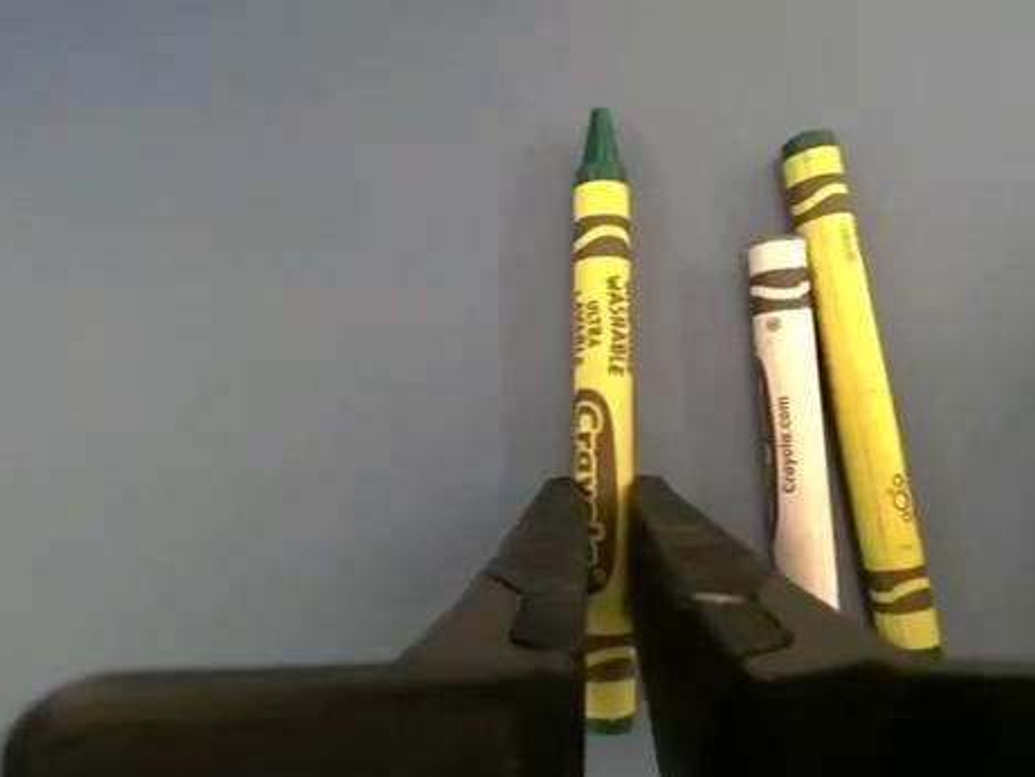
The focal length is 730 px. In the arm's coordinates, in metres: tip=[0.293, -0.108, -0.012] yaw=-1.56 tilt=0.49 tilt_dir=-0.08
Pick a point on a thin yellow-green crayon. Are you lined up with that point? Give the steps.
Thin yellow-green crayon: pixel (598, 358)
Going straight down, the gripper lands at: (602, 527)
Gap right in the image ≈ -0.002 m
Gap up in the image ≈ 0.024 m
Image right, in the arm's axes = (cos(yaw), sin(yaw)) = (cos(-1.56), sin(-1.56)) = (0.011, -1.000)
Image up, in the arm's axes = (-sin(yaw), cos(yaw)) = (1.000, 0.011)
Move = gap right × image right + gap up × image up = -0.002 × (0.011, -1.000) + 0.024 × (1.000, 0.011) = (0.024, 0.002) m
Target = tip + move = (0.293, -0.108) + (0.024, 0.002) = (0.317, -0.106) m
Length of the move = √(0.024² + 0.002²) = 0.024 m
Lined up (within 0.02 m)? 0.024 ≥ 0.02, so no
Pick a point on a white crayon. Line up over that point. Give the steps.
White crayon: pixel (789, 427)
Going straight down, the gripper lands at: (602, 527)
Gap right in the image ≈ 0.026 m
Gap up in the image ≈ 0.015 m
Image right, in the arm's axes = (cos(yaw), sin(yaw)) = (cos(-1.56), sin(-1.56)) = (0.011, -1.000)
Image up, in the arm's axes = (-sin(yaw), cos(yaw)) = (1.000, 0.011)
Move = gap right × image right + gap up × image up = 0.026 × (0.011, -1.000) + 0.015 × (1.000, 0.011) = (0.015, -0.026) m
Target = tip + move = (0.293, -0.108) + (0.015, -0.026) = (0.308, -0.134) m
Length of the move = √(0.015² + (-0.026)²) = 0.030 m
Lined up to begin with (within 0.02 m)? 0.030 ≥ 0.02, so no
